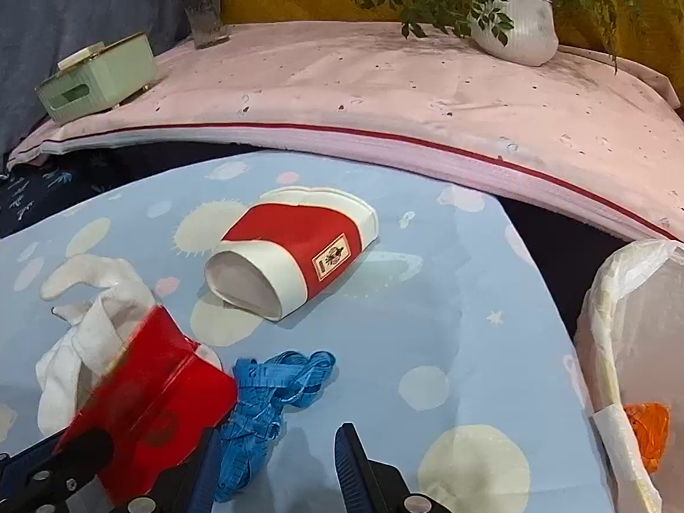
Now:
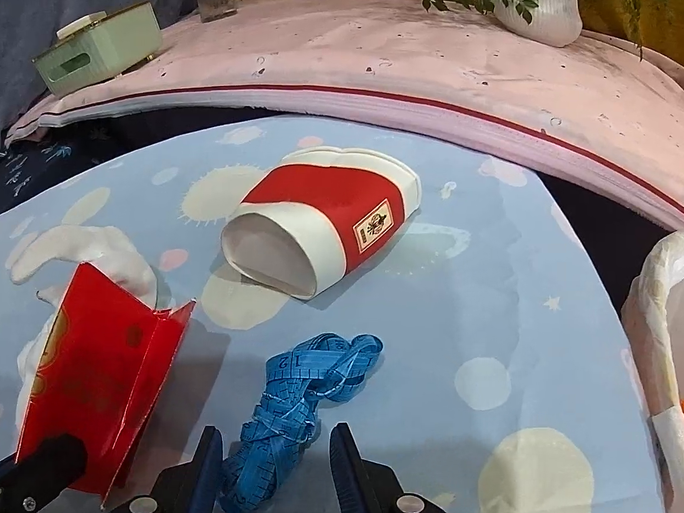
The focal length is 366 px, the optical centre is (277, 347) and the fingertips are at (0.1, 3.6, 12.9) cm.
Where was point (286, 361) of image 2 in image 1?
[255, 372]
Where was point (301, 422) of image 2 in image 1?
[268, 422]
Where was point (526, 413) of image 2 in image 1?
[462, 412]
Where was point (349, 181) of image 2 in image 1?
[312, 219]
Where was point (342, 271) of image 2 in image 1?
[304, 297]
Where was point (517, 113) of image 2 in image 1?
[476, 143]
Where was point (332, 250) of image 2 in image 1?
[294, 280]
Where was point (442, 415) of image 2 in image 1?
[387, 415]
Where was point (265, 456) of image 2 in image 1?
[240, 451]
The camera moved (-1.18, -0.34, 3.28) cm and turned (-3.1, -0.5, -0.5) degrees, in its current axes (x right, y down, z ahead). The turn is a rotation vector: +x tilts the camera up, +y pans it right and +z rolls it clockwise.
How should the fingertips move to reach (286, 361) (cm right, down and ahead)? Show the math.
Same point in image 1: (255, 372)
Lens distortion: small
Without the rotation = (255, 372) rotated by (3.1, 0.5, 0.5) degrees = (258, 352)
Disparity in x = 258 − 286 = -28 px
Pixels from centre = 258 − 277 = -19 px
Depth = (focal length × move right − pixels from centre × move ahead) / disparity = (366 × (-1.18) − (-19) × 3.28) / (-28) = (-431.88 − (-62.32)) / (-28) = -369.56 / (-28) = 13.2 cm
Right of the camera = (x − centre x) × depth / focal length = (286 − 277) × 13.2 / 366 = 0.3 cm
Down from the camera = (y − centre y) × depth / focal length = (361 − 347) × 13.2 / 366 = 0.5 cm
From the fingertips = (right, down, depth) − fingertips = (0.3, 0.5, 13.2) − (0.1, 3.6, 12.9) = (0.2, -3.1, 0.3) cm
Between the fingers? no
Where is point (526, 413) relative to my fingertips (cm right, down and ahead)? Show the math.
Same point in image 1: (462, 412)
Lens distortion: too large to triangulate
Estimated depth ≈ 11.9 cm
Right of the camera ≈ 9.9 cm
Down from the camera ≈ 2.6 cm
From the fingertips = (right, down, depth) − fingertips = (9.9, 2.6, 11.9) − (0.1, 3.6, 12.9) = (9.8, -1.0, -1.0) cm
Between the fingers? no
